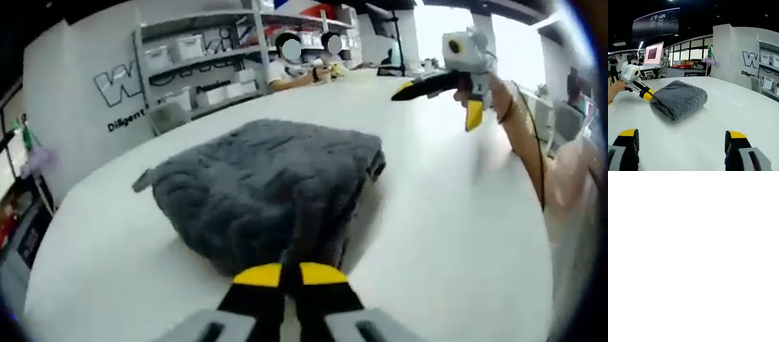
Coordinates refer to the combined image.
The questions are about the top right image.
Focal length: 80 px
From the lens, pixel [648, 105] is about 289 millimetres away.
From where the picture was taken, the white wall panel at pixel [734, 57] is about 2304 millimetres away.
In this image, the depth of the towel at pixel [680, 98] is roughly 256 millimetres.
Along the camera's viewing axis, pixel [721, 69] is 2659 millimetres out.
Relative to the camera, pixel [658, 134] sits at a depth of 164 millimetres.
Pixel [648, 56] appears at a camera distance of 759 millimetres.
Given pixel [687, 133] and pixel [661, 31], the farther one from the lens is pixel [661, 31].
